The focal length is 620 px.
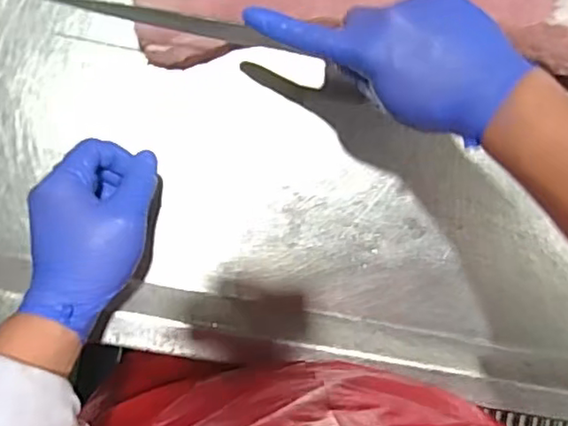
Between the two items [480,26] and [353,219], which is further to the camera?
[353,219]

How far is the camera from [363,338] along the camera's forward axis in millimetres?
526

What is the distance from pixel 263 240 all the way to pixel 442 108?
0.687 ft

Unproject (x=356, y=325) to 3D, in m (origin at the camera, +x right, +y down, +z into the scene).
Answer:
(0.062, 0.095, 0.529)

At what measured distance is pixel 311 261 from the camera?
527 millimetres

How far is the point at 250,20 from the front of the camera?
0.418 m

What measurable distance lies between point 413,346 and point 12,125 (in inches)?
14.91

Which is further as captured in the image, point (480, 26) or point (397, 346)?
point (397, 346)

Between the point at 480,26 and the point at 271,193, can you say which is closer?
the point at 480,26

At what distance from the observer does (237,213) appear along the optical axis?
52.7cm

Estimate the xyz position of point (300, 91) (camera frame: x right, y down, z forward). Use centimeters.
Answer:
(1.4, -10.4, 52.3)

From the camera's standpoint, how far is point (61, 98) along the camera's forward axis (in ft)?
1.675

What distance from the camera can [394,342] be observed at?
1.739 ft

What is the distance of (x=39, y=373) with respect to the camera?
373 mm

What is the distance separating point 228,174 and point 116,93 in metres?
0.114

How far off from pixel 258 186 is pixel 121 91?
138mm

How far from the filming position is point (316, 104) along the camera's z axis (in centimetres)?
52.4

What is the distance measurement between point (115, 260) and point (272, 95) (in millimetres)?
200

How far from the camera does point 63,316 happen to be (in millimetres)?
388

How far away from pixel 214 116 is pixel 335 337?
0.211 m

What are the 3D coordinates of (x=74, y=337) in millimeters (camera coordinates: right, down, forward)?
(-130, 77, 398)
